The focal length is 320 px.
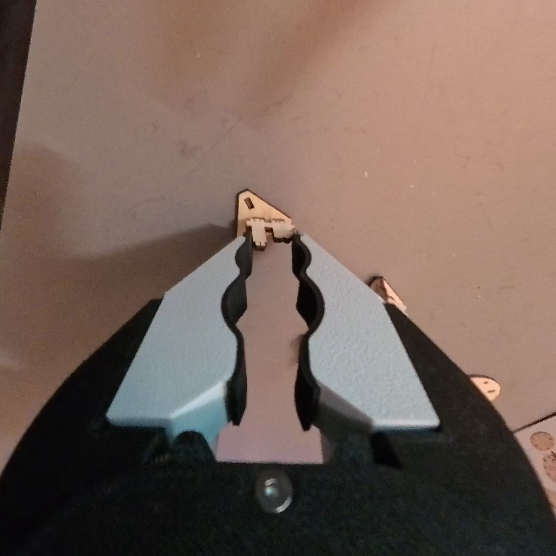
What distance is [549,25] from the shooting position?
0.115 m

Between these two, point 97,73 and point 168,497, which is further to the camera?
point 97,73

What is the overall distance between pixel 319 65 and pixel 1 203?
1.152 meters

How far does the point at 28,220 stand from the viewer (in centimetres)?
16.0

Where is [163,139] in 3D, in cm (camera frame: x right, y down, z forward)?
(-5.0, -6.0, 13.7)

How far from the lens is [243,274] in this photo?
0.127 m

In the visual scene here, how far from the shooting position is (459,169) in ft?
0.491

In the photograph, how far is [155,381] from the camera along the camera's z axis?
2.81 inches

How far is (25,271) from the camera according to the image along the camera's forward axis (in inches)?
7.10

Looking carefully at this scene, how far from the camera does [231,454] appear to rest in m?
0.342

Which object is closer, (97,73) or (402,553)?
(402,553)

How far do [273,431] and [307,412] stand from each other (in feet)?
0.854

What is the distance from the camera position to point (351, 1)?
0.109m

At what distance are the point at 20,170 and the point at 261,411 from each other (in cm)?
24.2

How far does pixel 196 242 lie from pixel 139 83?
0.075m

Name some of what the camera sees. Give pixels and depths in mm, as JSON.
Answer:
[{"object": "small notched wooden connector", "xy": [262, 233], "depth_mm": 149}, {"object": "table", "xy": [389, 89], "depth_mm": 127}]

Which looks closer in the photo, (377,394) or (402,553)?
(402,553)

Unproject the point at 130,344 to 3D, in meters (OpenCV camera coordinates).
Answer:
(-0.036, 0.016, 0.080)
